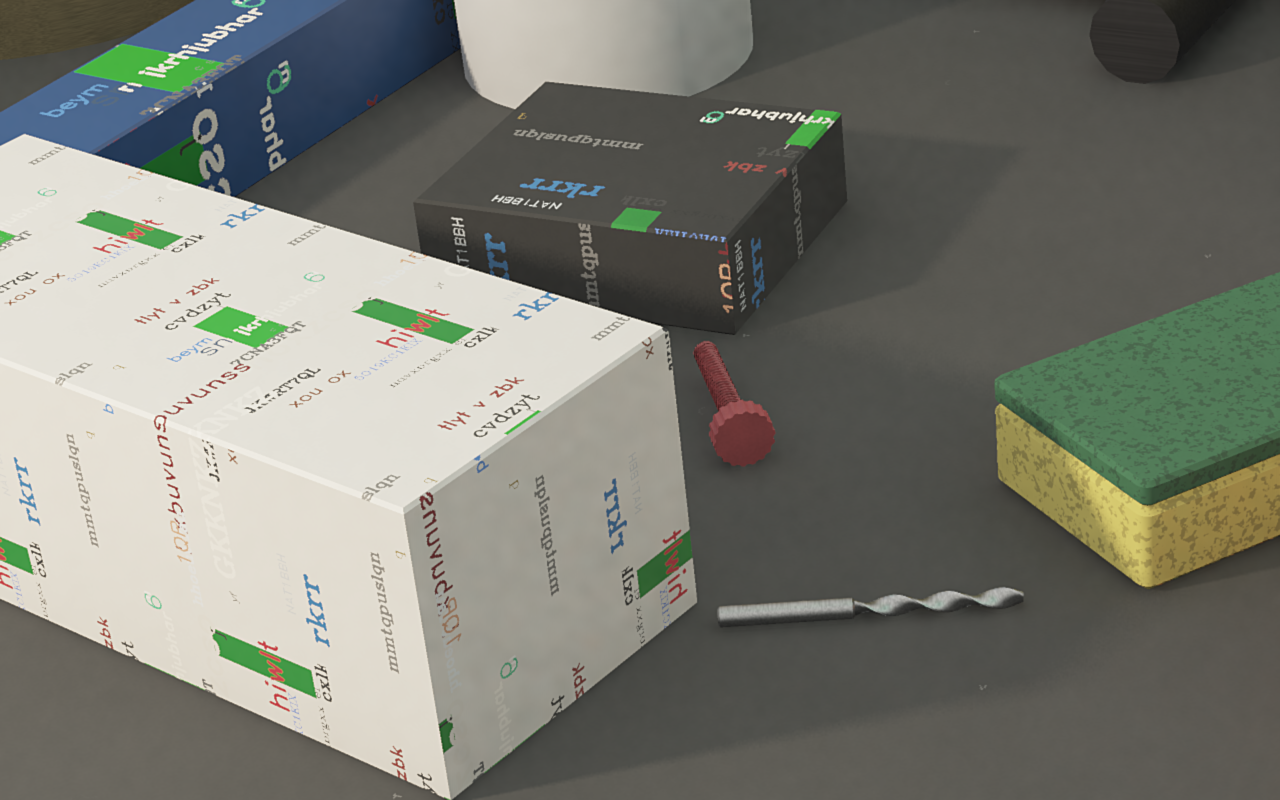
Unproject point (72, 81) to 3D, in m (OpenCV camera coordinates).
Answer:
(-0.157, -0.088, 0.799)

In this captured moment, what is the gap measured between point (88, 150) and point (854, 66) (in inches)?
8.99

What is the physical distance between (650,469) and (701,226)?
0.435ft

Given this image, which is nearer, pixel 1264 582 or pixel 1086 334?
pixel 1264 582

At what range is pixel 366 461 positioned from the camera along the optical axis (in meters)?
0.546

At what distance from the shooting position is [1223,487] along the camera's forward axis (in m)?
0.598

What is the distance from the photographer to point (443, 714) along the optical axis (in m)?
0.554

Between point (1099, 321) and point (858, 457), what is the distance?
0.082 metres

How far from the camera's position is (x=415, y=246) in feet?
2.538

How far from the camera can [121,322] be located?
60.5cm

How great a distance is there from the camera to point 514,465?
0.552 metres

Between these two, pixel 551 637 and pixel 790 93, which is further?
pixel 790 93

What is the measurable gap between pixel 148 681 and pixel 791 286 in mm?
208

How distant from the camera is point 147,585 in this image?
0.599 metres

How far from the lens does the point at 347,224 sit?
2.589ft

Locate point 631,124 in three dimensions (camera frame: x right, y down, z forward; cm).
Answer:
(-0.2, -7.3, 76.2)

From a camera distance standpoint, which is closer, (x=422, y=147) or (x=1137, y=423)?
(x=1137, y=423)
